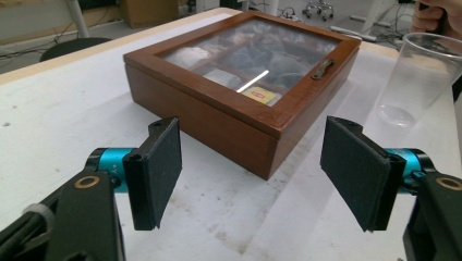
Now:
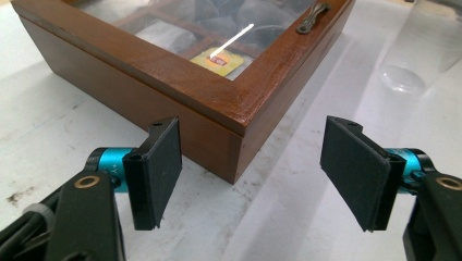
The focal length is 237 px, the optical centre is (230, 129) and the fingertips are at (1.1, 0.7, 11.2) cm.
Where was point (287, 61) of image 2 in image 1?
[305, 96]
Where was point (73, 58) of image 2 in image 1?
[158, 91]
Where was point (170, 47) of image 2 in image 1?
[226, 85]
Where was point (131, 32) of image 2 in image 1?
[200, 74]
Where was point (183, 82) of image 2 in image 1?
[239, 106]
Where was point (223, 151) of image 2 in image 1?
[264, 152]
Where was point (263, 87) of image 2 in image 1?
[290, 111]
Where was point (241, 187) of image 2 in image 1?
[272, 183]
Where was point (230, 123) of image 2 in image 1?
[271, 131]
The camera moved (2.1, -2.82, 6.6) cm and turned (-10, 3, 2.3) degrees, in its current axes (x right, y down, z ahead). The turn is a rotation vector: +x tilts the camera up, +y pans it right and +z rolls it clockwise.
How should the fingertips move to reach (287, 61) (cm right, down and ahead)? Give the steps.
Match in image 1: (305, 96)
Lens distortion: small
Without the rotation = (305, 96) rotated by (10, -3, -2.3) degrees = (292, 50)
Parallax in y = 50 − 61 = -11 px
Pixels from centre = 50 − 129 = -79 px
Depth = (focal length × move down − pixels from centre × move ahead) / parallax = (237 × (-2.82) − (-79) × 6.6) / (-11) = (-668.34 − (-521.4)) / (-11) = -146.94 / (-11) = 13.4 cm
Right of the camera = (x − centre x) × depth / focal length = (287 − 230) × 13.4 / 237 = 3.2 cm
Down from the camera = (y − centre y) × depth / focal length = (61 − 129) × 13.4 / 237 = -3.8 cm
From the fingertips = (right, down, depth) − fingertips = (3.2, -3.8, 13.4) − (1.1, 0.7, 11.2) = (2.1, -4.5, 2.2) cm
Between the fingers? no
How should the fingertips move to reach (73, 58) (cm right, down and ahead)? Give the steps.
Match in image 1: (158, 91)
Lens distortion: small
Without the rotation = (158, 91) rotated by (10, -3, -2.3) degrees = (138, 49)
Parallax in x = 138 − 73 = 65 px
Pixels from centre = 138 − 230 = -92 px
Depth = (focal length × move right − pixels from centre × move ahead) / parallax = (237 × 2.1 − (-92) × 6.6) / 65 = (497.7 − (-607.2)) / 65 = 1104.9 / 65 = 17.0 cm
Right of the camera ≈ -11.4 cm
Down from the camera ≈ -5.2 cm
From the fingertips = (right, down, depth) − fingertips = (-11.4, -5.2, 17.0) − (1.1, 0.7, 11.2) = (-12.5, -5.9, 5.8) cm
Between the fingers? no
